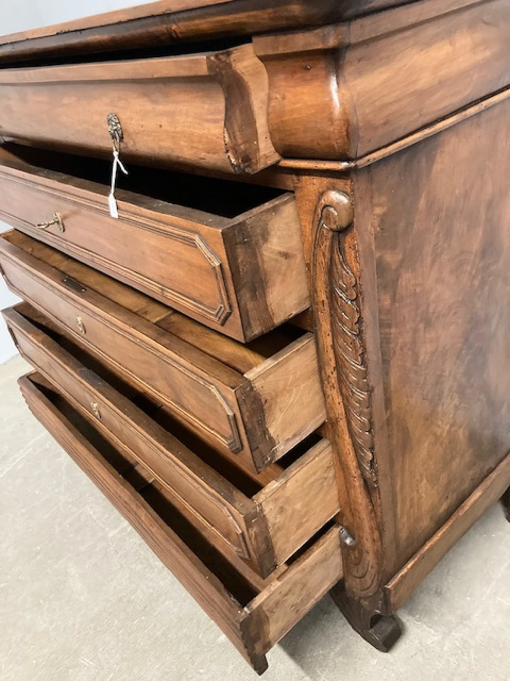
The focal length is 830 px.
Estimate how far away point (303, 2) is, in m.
0.932
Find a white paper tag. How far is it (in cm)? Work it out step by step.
Position in the image: (113, 182)
Edges: (112, 216), (118, 151)
Span in pixels = √((118 - 112)² + (216 - 151)²) = 65 px
Physical span ≈ 9.8 cm
Distance = focal length × physical span / span in pixels = 830 × 9.8 / 65 = 125.1 cm
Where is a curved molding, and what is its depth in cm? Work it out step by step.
Position in the image: (345, 387)
Edges: (328, 192), (366, 598)
Span in pixels = √((366 - 328)² + (598 - 192)²) = 408 px
Physical span ≈ 59.7 cm
Distance = focal length × physical span / span in pixels = 830 × 59.7 / 408 = 121.4 cm
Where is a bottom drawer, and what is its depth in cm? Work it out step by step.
Position in the image: (187, 547)
Edges: (19, 381), (296, 621)
Span in pixels = √((296 - 19)² + (621 - 381)²) = 367 px
Physical span ≈ 67.2 cm
Distance = focal length × physical span / span in pixels = 830 × 67.2 / 367 = 152.0 cm
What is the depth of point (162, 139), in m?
1.137
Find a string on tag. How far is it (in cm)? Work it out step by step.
Position in the image: (117, 160)
Edges: (115, 114), (115, 219)
Span in pixels = 219 - 114 = 105 px
Physical span ≈ 15.3 cm
Distance = focal length × physical span / span in pixels = 830 × 15.3 / 105 = 120.9 cm
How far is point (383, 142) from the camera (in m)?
1.043
